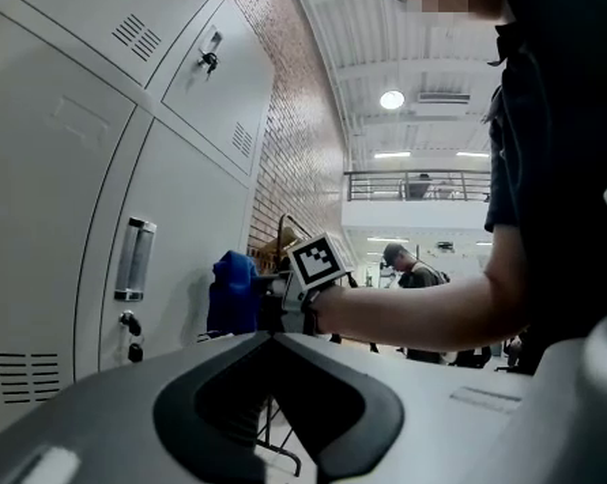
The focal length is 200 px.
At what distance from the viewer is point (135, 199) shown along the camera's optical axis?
0.204 m

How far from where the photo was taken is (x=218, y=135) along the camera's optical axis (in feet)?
1.131

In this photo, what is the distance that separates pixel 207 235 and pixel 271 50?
202.5cm

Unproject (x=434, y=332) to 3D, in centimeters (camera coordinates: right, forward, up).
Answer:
(17.6, 24.5, -11.9)

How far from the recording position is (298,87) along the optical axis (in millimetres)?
2049

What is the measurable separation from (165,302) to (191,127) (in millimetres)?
286

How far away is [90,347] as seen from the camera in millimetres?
145

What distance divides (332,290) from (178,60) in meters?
0.445

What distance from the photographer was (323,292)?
0.946 ft

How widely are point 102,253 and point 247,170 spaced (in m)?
0.350

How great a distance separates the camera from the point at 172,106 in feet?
0.777

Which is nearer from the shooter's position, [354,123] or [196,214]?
[196,214]

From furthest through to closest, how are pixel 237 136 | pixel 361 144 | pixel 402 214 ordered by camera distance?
pixel 361 144
pixel 402 214
pixel 237 136

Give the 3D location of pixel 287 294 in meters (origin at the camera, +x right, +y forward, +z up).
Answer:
(-0.022, 0.291, -0.076)

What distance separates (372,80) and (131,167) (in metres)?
4.988

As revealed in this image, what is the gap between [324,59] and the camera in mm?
3098

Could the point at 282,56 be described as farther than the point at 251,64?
Yes

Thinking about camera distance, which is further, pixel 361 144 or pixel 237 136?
pixel 361 144

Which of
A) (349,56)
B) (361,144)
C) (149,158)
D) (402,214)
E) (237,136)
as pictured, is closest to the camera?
(149,158)

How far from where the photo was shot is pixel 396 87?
3.617 metres

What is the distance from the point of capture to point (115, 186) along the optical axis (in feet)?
0.575

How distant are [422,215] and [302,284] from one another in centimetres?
477.8

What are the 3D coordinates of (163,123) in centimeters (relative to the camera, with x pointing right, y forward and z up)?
(-19.7, 22.8, 17.5)
